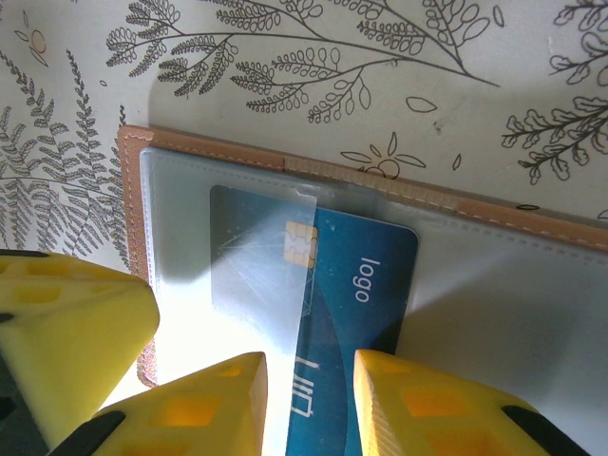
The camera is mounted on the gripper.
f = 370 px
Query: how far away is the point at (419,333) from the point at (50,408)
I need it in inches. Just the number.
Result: 3.4
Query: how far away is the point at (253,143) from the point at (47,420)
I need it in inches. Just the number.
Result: 3.2
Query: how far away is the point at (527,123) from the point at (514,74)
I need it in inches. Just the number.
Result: 0.4
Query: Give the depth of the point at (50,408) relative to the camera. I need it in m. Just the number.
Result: 0.082
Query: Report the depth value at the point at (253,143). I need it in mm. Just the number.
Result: 101
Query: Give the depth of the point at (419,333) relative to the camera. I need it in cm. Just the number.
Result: 9.0
